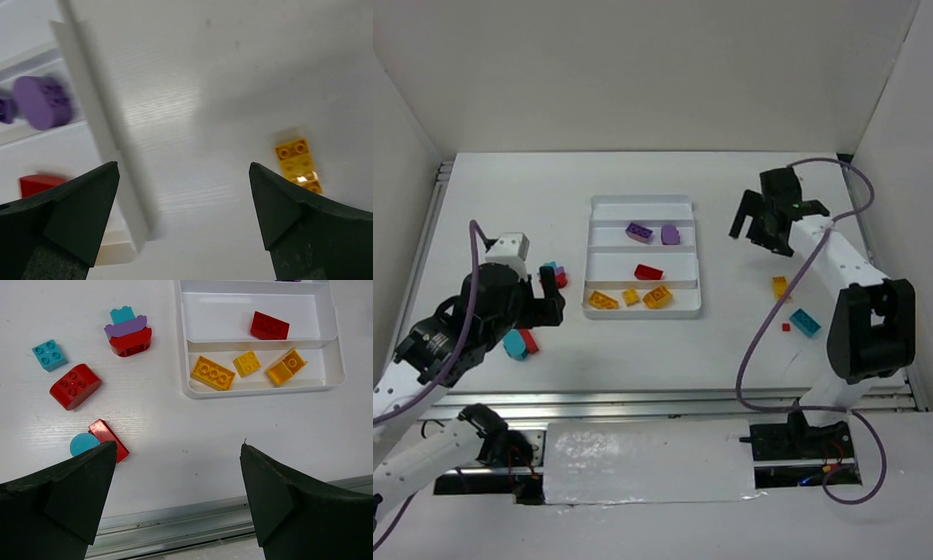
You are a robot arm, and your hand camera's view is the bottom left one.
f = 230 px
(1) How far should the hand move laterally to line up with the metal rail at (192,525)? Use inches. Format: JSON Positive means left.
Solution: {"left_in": -0.6}
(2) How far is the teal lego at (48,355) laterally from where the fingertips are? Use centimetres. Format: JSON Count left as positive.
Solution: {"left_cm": 18.6}
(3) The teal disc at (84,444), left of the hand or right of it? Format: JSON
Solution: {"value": "left"}
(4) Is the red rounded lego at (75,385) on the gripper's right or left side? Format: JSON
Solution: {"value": "left"}
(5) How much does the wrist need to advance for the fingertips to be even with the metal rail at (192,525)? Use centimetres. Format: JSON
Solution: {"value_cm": 2.1}
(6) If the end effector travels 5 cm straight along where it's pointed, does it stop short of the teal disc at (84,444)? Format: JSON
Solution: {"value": true}
